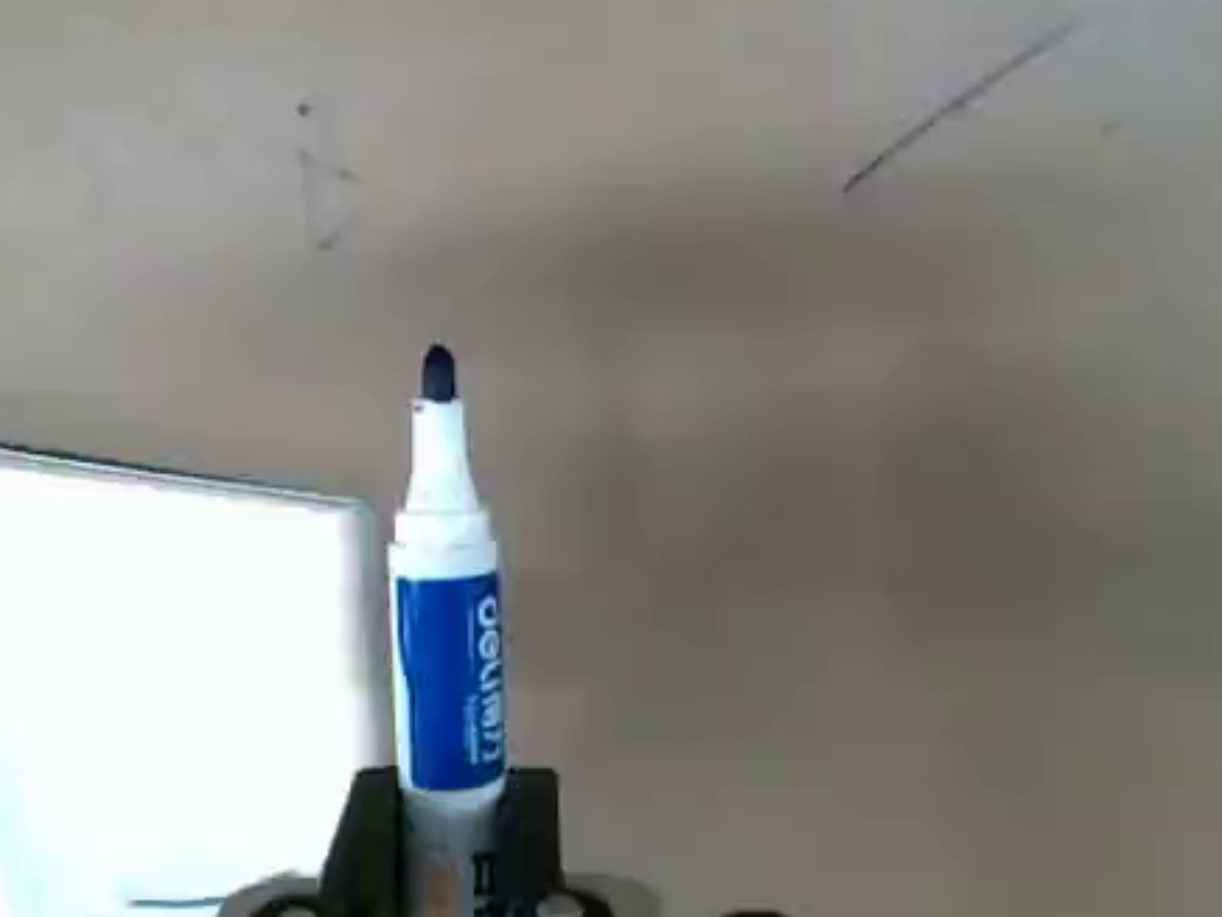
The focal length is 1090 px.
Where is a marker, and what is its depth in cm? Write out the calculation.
Location: (441, 556)
Opposite edges: (397, 725), (504, 721)
Apparent size = sqrt((504 - 397)**2 + (725 - 721)**2) = 107 px
Actual size ~ 1.4 cm
Distance from the camera = focal length * actual size / apparent size = 1090 * 1.4 / 107 = 14.3 cm
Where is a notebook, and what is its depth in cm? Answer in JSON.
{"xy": [65, 688], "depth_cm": 31.1}
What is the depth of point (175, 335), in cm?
27.0
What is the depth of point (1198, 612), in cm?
19.7
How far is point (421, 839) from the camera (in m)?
0.142
